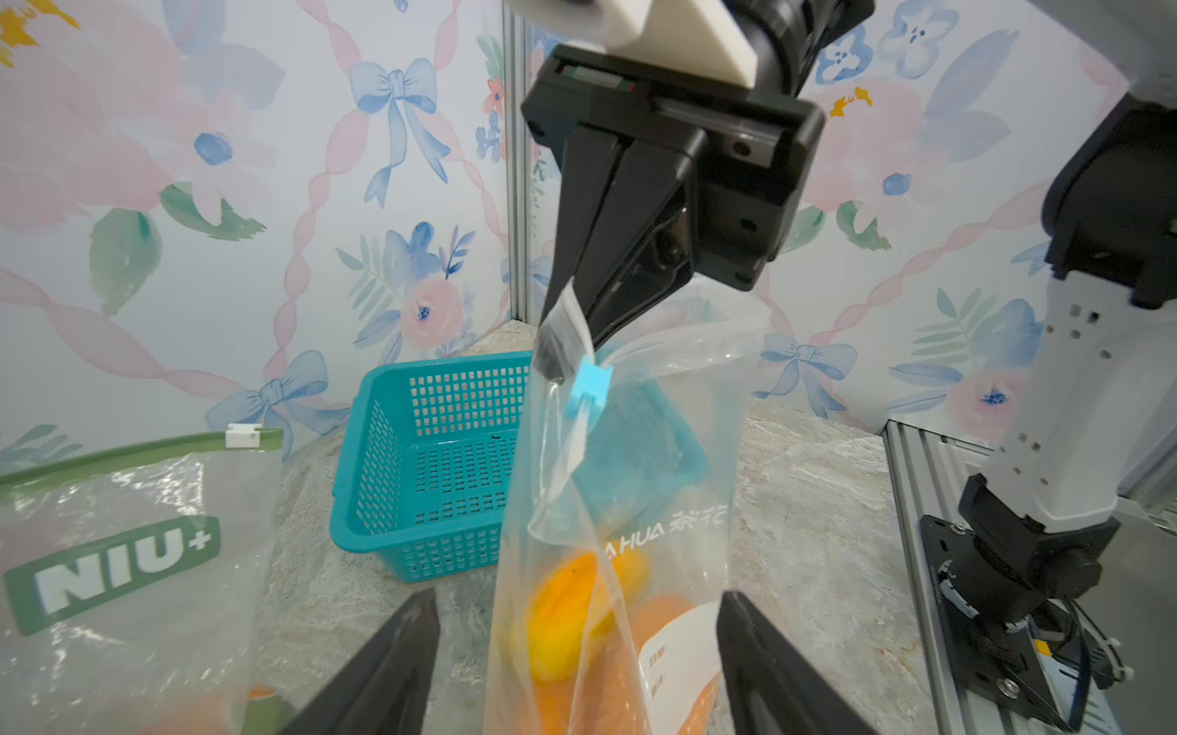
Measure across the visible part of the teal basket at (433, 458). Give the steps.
Real span ≈ 25.4 cm
Edges: (405, 580), (443, 359)
Span in the image = √((443 − 405)² + (580 − 359)²) = 224 px
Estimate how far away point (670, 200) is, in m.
0.132
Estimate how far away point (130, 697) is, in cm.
17.9
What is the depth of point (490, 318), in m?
0.859
